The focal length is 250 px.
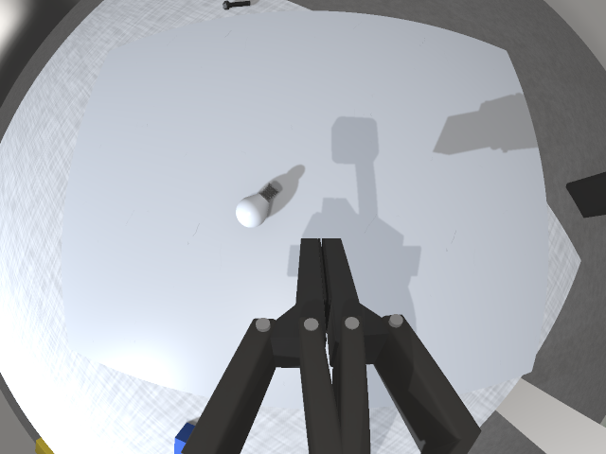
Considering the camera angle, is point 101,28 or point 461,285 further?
point 101,28

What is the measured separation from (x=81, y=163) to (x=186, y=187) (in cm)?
17.9

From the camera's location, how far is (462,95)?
22.1cm

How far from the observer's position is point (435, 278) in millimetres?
208

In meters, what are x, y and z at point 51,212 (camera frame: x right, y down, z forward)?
(-0.350, -0.020, 0.231)

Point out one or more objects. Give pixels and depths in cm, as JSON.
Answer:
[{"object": "bulb", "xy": [255, 207], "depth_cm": 19.4}, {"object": "bolt", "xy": [233, 5], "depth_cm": 23.5}]

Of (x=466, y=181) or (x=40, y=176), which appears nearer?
(x=466, y=181)

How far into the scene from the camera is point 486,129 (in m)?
0.217

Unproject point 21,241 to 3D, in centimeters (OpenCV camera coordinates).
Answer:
(-46.3, 2.4, 23.2)

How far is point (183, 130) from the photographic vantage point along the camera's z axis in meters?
0.228

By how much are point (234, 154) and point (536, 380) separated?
7.042ft

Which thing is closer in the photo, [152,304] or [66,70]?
[152,304]

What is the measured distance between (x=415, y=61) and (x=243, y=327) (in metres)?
0.331

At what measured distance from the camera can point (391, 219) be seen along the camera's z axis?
21.3 centimetres

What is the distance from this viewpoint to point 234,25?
0.239 meters

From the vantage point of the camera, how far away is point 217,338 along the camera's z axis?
211 millimetres

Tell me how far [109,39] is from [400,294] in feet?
1.826

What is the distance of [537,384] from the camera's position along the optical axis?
978 millimetres
